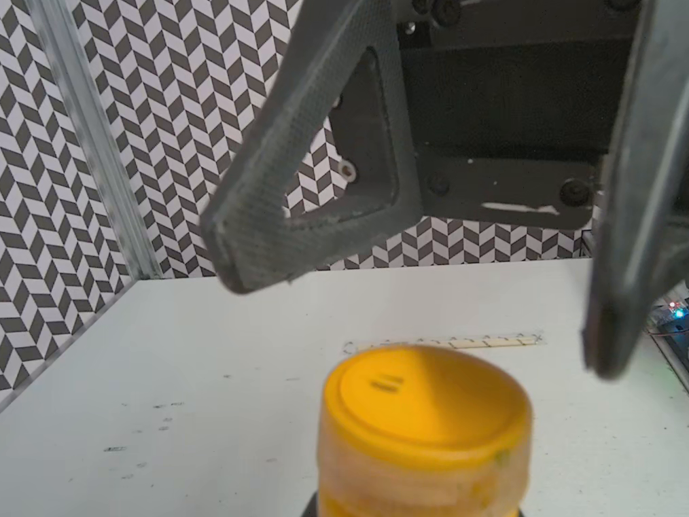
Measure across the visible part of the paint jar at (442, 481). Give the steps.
True size: about 3.1 cm
Opposite edges: (318, 481), (528, 481)
Size in the image = 528 - 318 = 210 px
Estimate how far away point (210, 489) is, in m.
0.377
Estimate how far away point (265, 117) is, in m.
0.091
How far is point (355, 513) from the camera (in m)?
0.063
